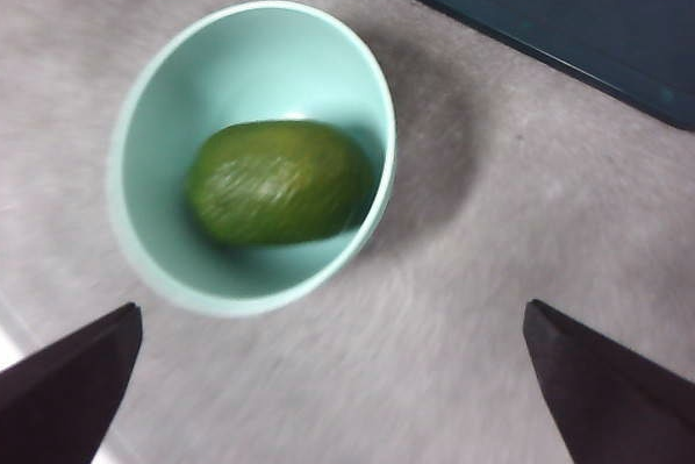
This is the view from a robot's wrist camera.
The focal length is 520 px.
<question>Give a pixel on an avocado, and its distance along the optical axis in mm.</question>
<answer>(279, 183), 195 millimetres</answer>
